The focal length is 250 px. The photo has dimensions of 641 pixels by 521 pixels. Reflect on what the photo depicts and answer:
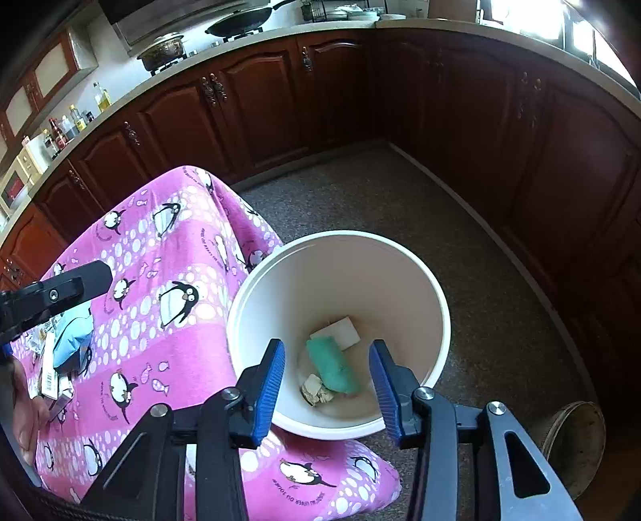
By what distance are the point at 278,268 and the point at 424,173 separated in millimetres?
1091

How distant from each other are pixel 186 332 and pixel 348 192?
3.450ft

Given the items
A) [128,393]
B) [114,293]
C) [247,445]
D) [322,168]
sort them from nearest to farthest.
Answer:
[247,445]
[128,393]
[114,293]
[322,168]

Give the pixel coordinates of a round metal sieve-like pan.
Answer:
(577, 444)

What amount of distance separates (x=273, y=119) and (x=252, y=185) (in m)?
0.39

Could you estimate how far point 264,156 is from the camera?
111.7cm

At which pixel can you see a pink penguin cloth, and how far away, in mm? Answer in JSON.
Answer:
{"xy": [160, 256], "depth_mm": 258}

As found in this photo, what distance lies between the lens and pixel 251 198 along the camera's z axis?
119.9 centimetres

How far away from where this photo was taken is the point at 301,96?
91.2 cm

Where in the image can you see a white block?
(338, 331)

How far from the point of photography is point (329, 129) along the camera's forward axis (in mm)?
1113

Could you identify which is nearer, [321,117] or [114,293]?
[114,293]

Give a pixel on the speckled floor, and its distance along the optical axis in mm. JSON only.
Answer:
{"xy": [501, 304], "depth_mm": 683}

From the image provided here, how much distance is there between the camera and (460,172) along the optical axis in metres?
0.82

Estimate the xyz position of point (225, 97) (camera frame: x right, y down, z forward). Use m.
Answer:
(-0.428, -0.821, 0.792)

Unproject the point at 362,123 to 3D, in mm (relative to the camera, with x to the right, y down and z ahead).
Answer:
(220, -886, 1137)

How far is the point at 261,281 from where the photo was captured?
0.34 meters

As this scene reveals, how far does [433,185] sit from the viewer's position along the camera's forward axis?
1037 mm

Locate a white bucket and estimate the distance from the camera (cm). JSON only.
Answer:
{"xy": [437, 304], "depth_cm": 26.7}

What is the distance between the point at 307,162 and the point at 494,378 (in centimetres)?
130.2

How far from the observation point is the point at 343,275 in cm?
40.3

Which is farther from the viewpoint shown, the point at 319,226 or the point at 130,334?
the point at 319,226

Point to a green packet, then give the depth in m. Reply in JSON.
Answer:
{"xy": [334, 367], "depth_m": 0.402}
